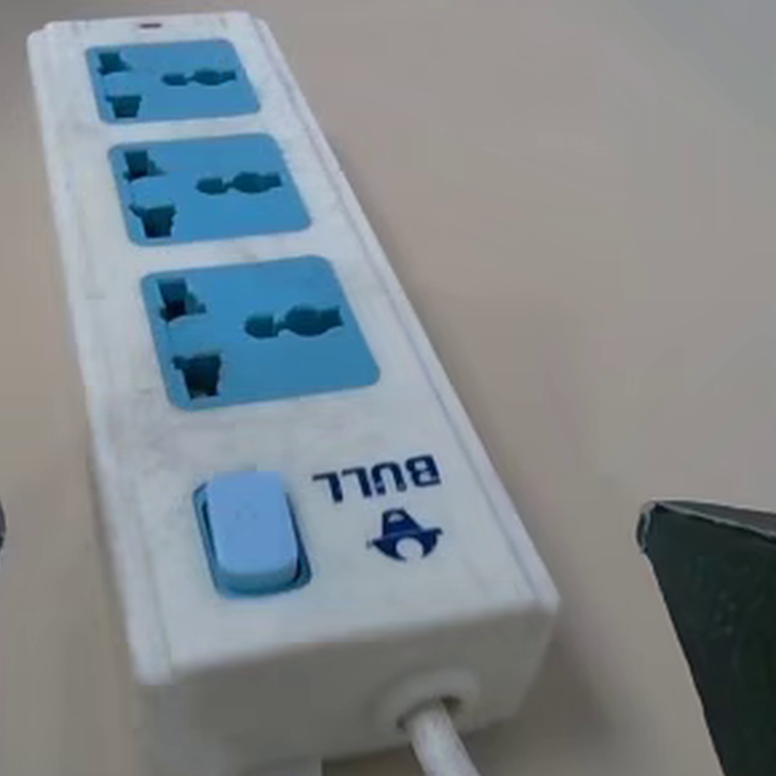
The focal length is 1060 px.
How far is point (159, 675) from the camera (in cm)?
12.3
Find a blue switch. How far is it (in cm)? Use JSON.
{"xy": [247, 523], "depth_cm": 13.4}
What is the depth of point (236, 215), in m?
0.186
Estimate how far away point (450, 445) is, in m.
0.148
